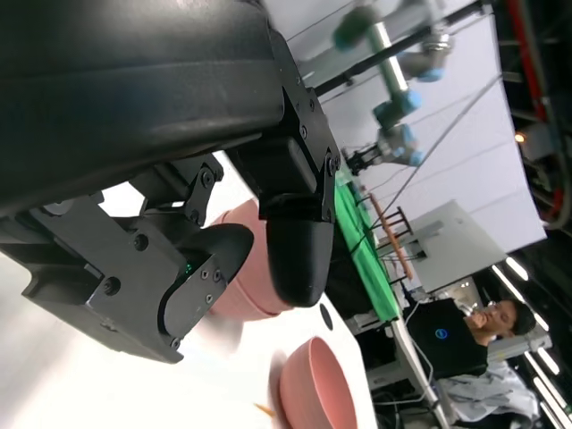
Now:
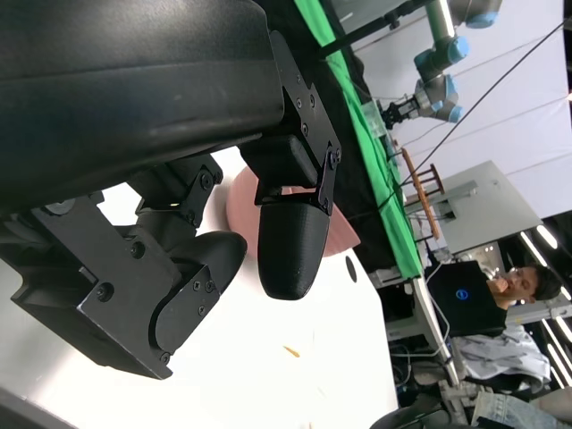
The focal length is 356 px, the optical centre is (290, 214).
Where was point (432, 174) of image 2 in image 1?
[399, 216]
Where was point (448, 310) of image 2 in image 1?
[429, 351]
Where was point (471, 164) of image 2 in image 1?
[437, 204]
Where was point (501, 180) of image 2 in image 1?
[465, 218]
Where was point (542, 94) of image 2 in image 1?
[492, 137]
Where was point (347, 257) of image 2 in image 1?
[321, 305]
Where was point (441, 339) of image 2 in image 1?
[425, 382]
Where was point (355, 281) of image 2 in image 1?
[331, 329]
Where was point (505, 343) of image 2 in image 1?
[490, 381]
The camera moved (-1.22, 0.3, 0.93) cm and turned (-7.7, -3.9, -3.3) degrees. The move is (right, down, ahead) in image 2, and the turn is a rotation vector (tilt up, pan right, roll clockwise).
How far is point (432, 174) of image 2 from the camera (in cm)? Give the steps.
In image 1: (399, 216)
Lens distortion: small
Without the rotation = (399, 216) rotated by (7.7, 3.9, 3.3) degrees = (428, 175)
Parallax in x = 428 − 432 = -4 px, too small to triangulate
Depth by eye ≈ 149.2 cm
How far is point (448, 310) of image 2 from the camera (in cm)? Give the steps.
In image 1: (429, 351)
Lens distortion: small
Without the rotation = (429, 351) rotated by (7.7, 3.9, 3.3) degrees = (444, 310)
Parallax in x = 444 − 448 = -4 px, too small to triangulate
Depth by eye ≈ 162.7 cm
